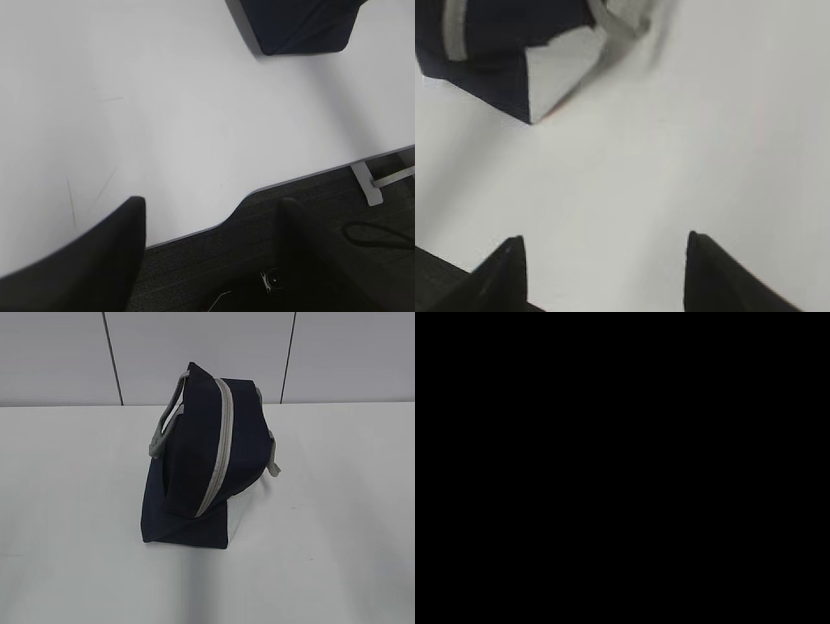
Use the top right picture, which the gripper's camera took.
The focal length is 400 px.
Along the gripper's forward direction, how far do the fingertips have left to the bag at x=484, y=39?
about 24.2 cm
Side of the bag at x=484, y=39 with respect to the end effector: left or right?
left
